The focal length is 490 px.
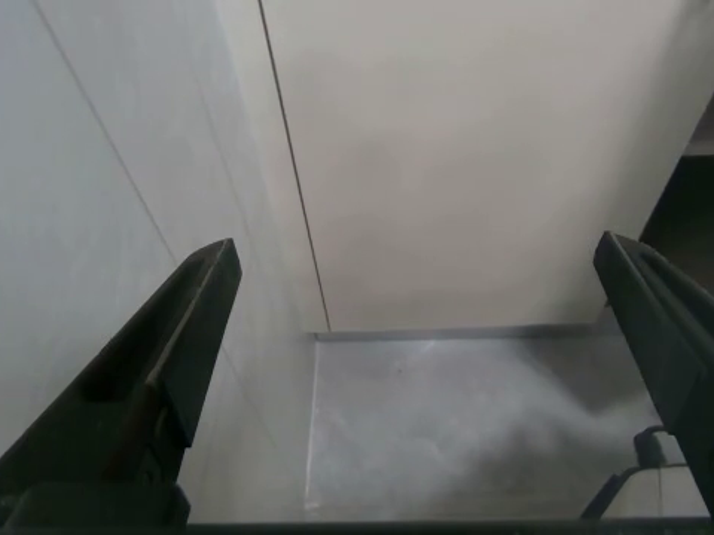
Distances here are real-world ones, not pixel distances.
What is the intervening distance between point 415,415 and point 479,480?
0.421ft

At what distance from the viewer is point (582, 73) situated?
391 mm

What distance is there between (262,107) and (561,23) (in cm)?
24.8

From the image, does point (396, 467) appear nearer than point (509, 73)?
No

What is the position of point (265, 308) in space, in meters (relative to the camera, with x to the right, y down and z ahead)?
(-0.091, 0.041, 0.493)

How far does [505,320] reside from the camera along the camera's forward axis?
0.679 m

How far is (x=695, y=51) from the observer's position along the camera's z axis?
379mm

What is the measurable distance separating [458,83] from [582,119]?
0.403ft

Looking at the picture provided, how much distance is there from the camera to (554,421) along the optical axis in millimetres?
707

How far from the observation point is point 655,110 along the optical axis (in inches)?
16.55

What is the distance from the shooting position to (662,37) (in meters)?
0.368

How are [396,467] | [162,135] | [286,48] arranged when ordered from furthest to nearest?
[396,467] → [286,48] → [162,135]

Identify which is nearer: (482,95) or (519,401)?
(482,95)

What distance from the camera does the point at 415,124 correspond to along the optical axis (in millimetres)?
429

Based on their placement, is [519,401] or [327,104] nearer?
[327,104]

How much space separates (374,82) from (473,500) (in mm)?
551

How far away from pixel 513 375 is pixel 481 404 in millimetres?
77

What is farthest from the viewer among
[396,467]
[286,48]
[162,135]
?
[396,467]

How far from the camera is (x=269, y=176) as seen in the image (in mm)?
473

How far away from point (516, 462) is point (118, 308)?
0.621 metres

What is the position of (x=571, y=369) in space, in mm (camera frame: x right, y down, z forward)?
(347, 164, 759)

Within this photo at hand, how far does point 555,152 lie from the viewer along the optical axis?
45.4cm

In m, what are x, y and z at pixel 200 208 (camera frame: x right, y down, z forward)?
(-0.101, -0.038, 0.321)
